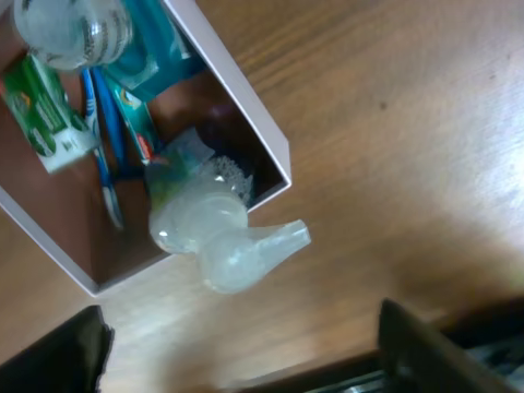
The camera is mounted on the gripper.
Q1. Where should a robot be, right or left of the green packet at (59,135), to pull it away from the side edge of the picture it's nearest?
A1. Right.

Q2. Which half of the frame is the worse place to drop a tool that must not touch the green packet at (59,135), right or left?
A2. Left.

Q3. If paint floods the photo upward from the bottom, does the bottle at (200,222) stay clear of it longer than the green packet at (59,135)?
A3. No.

